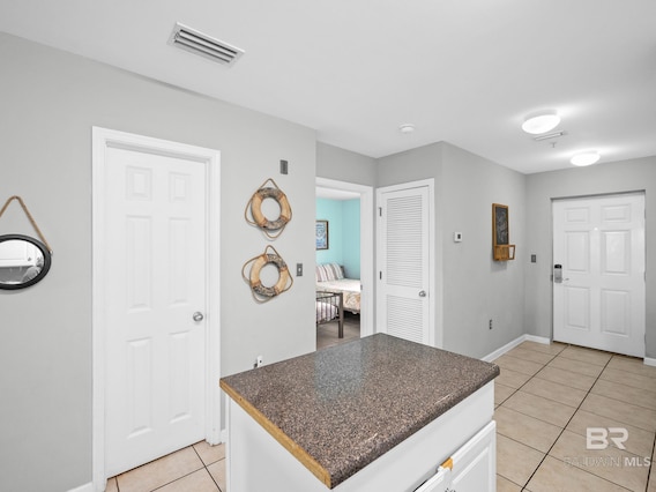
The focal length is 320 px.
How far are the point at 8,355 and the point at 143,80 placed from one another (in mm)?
1696

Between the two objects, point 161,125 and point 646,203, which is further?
point 646,203

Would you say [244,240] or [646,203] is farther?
[646,203]

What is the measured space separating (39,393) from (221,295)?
108 centimetres

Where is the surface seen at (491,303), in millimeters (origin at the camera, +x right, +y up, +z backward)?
(2020, -710, -4090)

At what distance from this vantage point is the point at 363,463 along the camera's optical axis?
0.85 meters

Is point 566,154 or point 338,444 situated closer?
point 338,444

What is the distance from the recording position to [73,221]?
171 cm

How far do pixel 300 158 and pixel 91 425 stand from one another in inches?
91.2

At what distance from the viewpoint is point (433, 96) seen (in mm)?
2337

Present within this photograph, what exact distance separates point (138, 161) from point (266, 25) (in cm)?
114

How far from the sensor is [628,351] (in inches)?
166

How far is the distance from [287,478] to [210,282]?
152 centimetres

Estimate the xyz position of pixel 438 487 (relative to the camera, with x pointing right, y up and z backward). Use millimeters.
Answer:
(369, -816, -1101)

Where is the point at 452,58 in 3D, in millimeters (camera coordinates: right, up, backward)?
(700, 1068, -1859)

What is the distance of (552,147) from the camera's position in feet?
11.7

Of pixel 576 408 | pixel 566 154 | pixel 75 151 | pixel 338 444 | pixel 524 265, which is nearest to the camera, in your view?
pixel 338 444

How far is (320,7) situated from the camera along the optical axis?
144 cm

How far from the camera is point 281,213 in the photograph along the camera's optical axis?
8.55ft

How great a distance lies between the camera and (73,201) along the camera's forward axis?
1711mm

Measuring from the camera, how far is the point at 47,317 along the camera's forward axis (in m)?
1.64

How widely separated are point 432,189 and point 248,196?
1941 millimetres

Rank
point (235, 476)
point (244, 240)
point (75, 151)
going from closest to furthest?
point (235, 476) < point (75, 151) < point (244, 240)
